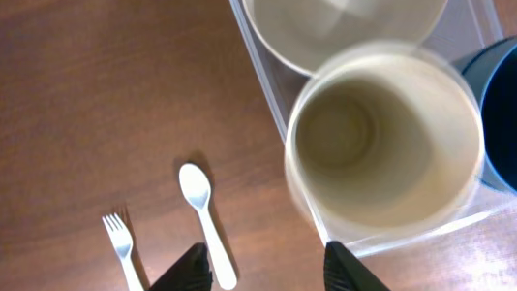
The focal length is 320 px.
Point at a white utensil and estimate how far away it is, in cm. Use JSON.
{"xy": [193, 177], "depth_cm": 36.5}
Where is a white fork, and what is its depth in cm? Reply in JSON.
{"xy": [119, 234], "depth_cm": 38.4}
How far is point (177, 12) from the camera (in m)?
0.353
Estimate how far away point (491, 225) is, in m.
0.356
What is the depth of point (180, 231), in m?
0.383
